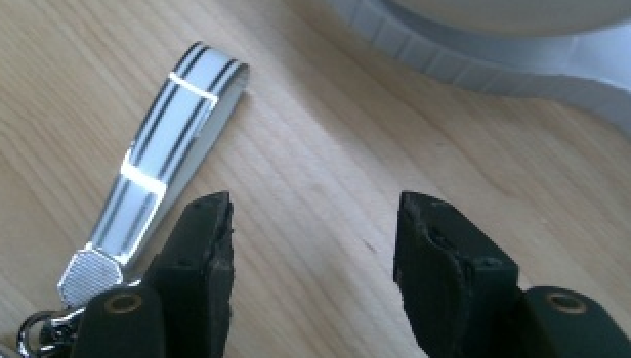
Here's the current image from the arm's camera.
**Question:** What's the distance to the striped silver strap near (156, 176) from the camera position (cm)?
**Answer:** 12.5cm

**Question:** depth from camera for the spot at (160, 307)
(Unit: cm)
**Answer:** 6.6cm

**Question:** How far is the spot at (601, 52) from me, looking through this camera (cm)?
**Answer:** 15.4cm

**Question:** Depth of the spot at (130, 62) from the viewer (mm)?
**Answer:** 150mm

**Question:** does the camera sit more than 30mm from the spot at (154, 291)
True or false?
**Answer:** true

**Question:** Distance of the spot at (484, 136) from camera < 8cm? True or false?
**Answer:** false

